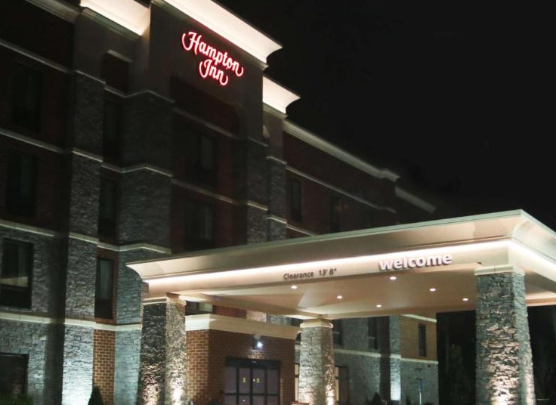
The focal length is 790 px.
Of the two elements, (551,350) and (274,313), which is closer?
(274,313)

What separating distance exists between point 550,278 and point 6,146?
1977 cm

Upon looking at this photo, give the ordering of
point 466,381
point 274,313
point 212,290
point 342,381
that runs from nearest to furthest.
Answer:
point 212,290 → point 274,313 → point 342,381 → point 466,381

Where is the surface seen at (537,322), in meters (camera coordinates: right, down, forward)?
(23.31, 10.75, 70.31)

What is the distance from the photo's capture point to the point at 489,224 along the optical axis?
21485 millimetres

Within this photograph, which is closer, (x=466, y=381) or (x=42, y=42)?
(x=42, y=42)

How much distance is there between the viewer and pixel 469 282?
26785mm

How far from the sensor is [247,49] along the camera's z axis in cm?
4028

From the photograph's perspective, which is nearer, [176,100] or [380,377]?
[176,100]

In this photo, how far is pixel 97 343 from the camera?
3186 centimetres

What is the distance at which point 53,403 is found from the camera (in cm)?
2958

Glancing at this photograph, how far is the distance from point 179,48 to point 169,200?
7.15 m

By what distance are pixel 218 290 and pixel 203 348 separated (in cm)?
480

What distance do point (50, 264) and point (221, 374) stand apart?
27.0ft

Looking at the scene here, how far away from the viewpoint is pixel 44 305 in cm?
3006

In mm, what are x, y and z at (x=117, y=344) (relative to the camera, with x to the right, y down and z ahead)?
(-6616, 5873, 32628)

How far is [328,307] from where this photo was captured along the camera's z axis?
1336 inches

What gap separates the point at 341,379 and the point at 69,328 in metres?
19.0

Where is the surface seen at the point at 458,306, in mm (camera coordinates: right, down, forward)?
(7876, 4521, 34155)

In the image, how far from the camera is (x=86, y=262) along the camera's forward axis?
31402 millimetres

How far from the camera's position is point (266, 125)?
4199 cm

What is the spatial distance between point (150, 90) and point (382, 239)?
14.7 meters

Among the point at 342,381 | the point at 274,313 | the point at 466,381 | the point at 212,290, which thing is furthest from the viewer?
the point at 466,381
